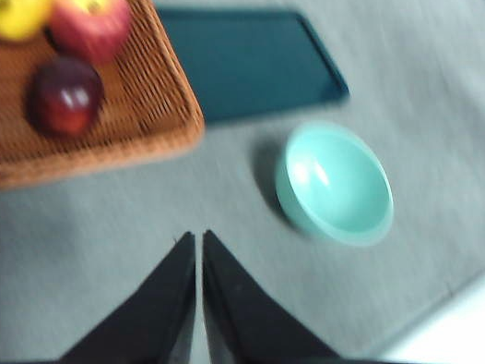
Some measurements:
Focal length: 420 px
Operator: Give your best guess for how wide the green bowl is.
[A] 66 millimeters [B] 229 millimeters [C] 123 millimeters [D] 35 millimeters
Robot: C
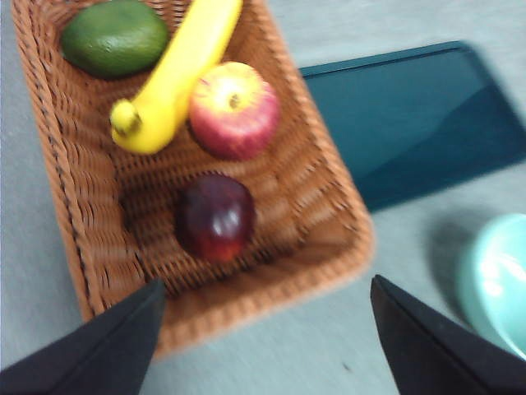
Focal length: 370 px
Operator: Give your best guess for how wide the red apple located at (234,106) is.
[A] 69 millimeters [B] 44 millimeters
Robot: A
